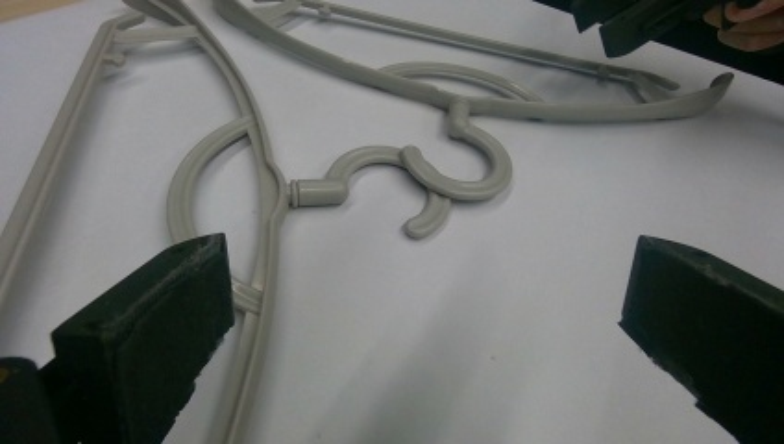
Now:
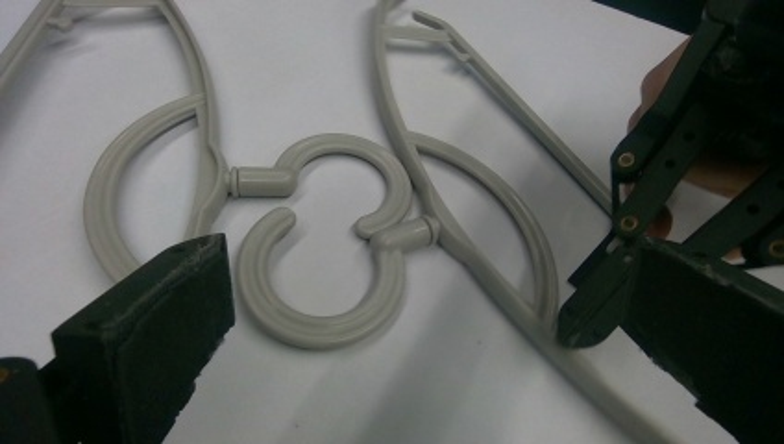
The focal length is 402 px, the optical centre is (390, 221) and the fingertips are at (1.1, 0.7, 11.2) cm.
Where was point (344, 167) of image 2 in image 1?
[386, 175]
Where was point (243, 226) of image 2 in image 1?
[306, 232]
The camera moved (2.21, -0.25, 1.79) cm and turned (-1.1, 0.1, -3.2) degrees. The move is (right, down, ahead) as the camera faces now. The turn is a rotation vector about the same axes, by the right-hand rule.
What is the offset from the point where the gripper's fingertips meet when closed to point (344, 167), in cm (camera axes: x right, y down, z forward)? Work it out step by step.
Match in image 1: (386, 175)
Lens distortion: small
Without the rotation = (386, 175) rotated by (1.1, -0.1, 3.2) degrees = (388, 167)
Parallax in x = 388 - 344 = 44 px
Pixels from centre = 388 - 390 = -2 px
Depth = (focal length * move right - pixels from centre * move ahead) / parallax = (402 * 2.21 - (-2) * 1.79) / 44 = (888.42 - (-3.58)) / 44 = 892 / 44 = 20.3 cm
Right of the camera = (x - centre x) * depth / focal length = (344 - 390) * 20.3 / 402 = -2.3 cm
Down from the camera = (y - centre y) * depth / focal length = (167 - 221) * 20.3 / 402 = -2.7 cm
From the fingertips = (right, down, depth) - fingertips = (-2.3, -2.7, 20.3) - (1.1, 0.7, 11.2) = (-3.4, -3.4, 9.1) cm
Between the fingers? no
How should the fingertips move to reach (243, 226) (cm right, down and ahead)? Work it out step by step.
Match in image 1: (306, 232)
Lens distortion: small
Without the rotation = (306, 232) rotated by (1.1, -0.1, 3.2) degrees = (305, 220)
Parallax in x = 305 - 243 = 62 px
Pixels from centre = 305 - 390 = -85 px
Depth = (focal length * move right - pixels from centre * move ahead) / parallax = (402 * 2.21 - (-85) * 1.79) / 62 = (888.42 - (-152.15)) / 62 = 1040.57 / 62 = 16.8 cm
Right of the camera = (x - centre x) * depth / focal length = (243 - 390) * 16.8 / 402 = -6.1 cm
Down from the camera = (y - centre y) * depth / focal length = (226 - 221) * 16.8 / 402 = 0.2 cm
From the fingertips = (right, down, depth) - fingertips = (-6.1, 0.2, 16.8) - (1.1, 0.7, 11.2) = (-7.2, -0.5, 5.6) cm
Between the fingers? no
